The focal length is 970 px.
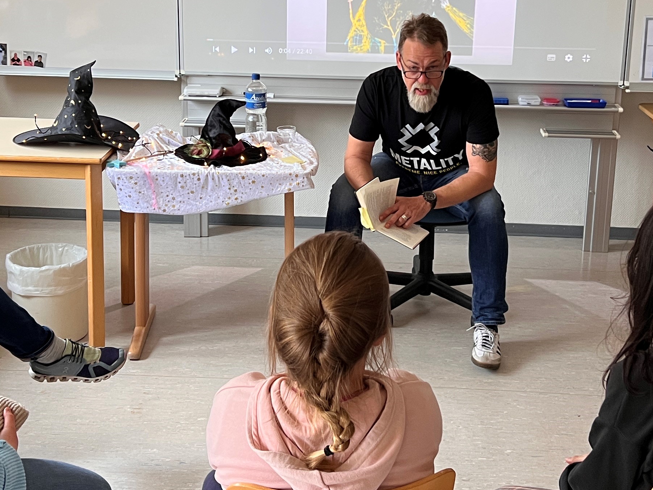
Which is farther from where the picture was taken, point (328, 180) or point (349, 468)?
point (328, 180)

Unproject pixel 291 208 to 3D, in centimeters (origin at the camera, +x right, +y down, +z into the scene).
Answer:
(-13, -13, 351)

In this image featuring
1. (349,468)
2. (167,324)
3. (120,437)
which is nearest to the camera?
(349,468)

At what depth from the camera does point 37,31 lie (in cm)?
428

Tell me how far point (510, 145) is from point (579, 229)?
0.54 metres

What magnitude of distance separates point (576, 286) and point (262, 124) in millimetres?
1443

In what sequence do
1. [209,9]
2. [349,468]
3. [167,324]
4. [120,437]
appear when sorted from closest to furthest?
1. [349,468]
2. [120,437]
3. [167,324]
4. [209,9]

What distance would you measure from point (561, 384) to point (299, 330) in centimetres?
195

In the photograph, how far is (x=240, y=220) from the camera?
4634mm

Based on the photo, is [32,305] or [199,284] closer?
[32,305]

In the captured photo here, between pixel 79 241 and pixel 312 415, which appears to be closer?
pixel 312 415

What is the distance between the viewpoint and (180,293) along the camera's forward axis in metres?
3.82

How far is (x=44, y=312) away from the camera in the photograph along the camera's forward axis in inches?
128

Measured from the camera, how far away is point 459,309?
3.79m

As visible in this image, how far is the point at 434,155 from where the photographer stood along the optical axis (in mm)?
3454

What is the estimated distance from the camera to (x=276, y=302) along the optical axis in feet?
4.81

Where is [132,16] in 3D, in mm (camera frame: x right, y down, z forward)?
(-854, -1009, 4235)

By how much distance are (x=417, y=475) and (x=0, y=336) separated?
4.75 ft

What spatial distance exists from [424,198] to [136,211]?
96 cm

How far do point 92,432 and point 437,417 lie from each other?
5.18 ft

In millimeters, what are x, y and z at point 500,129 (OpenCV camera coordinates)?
(792, -529, 4394)

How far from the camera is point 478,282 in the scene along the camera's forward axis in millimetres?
3402

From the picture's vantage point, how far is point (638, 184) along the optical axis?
449 cm
